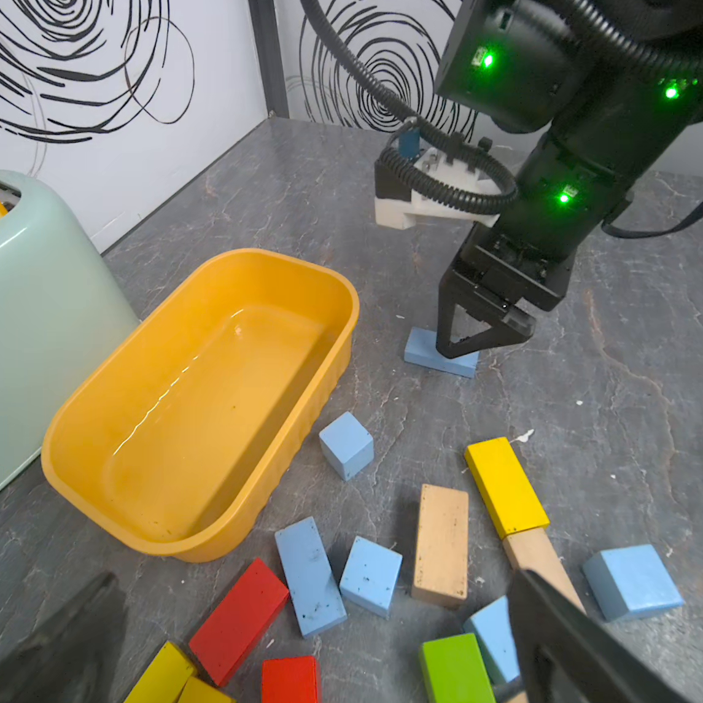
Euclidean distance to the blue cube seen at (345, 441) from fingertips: 8.1 in.
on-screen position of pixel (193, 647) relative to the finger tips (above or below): Below.
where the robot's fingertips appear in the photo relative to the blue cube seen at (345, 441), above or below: Below.
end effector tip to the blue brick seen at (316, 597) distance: 7.3 in.
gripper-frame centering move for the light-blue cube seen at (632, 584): 6.9 in right, 5.0 in down.
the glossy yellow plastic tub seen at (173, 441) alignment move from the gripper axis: 4.7 in left, 5.3 in down.
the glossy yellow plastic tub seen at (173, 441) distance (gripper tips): 10.9 in.
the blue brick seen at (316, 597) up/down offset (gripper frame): 6.2 in down.
